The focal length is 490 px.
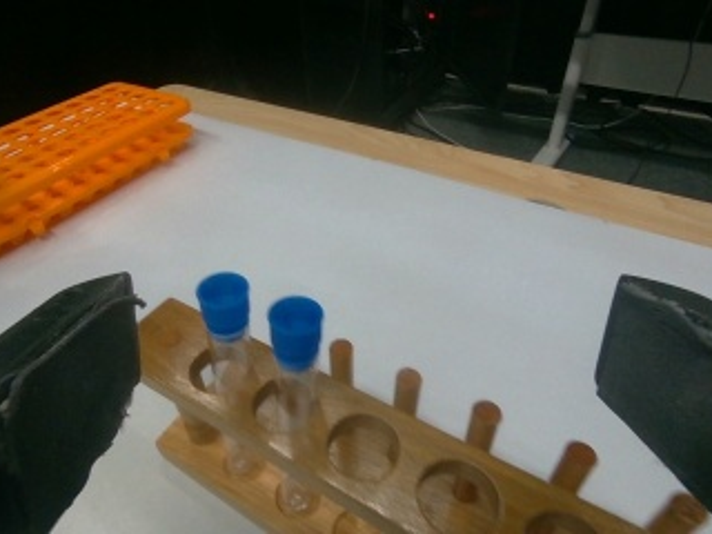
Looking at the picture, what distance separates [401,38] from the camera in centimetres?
178.0

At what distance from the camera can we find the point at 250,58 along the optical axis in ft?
5.134

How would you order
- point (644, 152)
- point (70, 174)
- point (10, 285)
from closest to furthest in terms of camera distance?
point (10, 285) → point (70, 174) → point (644, 152)

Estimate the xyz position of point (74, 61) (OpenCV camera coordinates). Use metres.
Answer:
(-0.731, -0.536, 1.193)

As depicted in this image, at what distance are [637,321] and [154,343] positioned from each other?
0.529ft

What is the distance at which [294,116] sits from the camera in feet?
1.905

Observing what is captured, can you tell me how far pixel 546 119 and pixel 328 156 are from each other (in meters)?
1.709

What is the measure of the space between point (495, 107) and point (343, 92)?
518 millimetres

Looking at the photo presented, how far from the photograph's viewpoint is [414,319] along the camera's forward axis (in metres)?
0.306

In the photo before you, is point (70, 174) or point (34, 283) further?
point (70, 174)

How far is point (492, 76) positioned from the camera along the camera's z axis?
1.663 meters

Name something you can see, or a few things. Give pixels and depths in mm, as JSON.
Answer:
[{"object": "orange rack", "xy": [36, 156], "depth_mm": 384}, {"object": "wooden rack", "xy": [381, 457], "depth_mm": 155}]

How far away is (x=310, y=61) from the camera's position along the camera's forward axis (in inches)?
60.59

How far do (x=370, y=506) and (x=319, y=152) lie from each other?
383 mm

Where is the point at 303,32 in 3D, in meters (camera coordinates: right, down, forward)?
(-0.164, -0.728, 1.484)

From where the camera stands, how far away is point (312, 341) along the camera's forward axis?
5.45 inches

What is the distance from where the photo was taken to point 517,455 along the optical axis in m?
0.239

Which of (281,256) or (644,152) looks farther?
(644,152)
